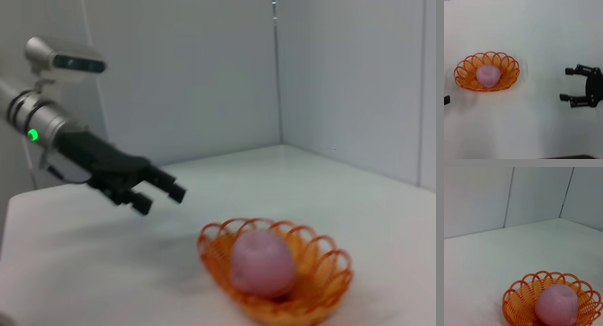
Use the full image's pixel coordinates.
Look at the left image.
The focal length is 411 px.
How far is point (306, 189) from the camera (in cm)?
67.4
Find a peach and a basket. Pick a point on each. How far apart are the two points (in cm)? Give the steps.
Peach: pixel (262, 263), depth ≈ 35.5 cm
Basket: pixel (320, 292), depth ≈ 37.0 cm
Gap in the image plane ≈ 6.0 cm
Depth gap = 37.0 − 35.5 = 1.5 cm
Straight-line distance = √(gap in the image plane² + depth gap²) = √(6.0² + 1.5²) = 6.2 cm
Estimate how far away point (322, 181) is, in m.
0.703
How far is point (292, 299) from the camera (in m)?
0.377
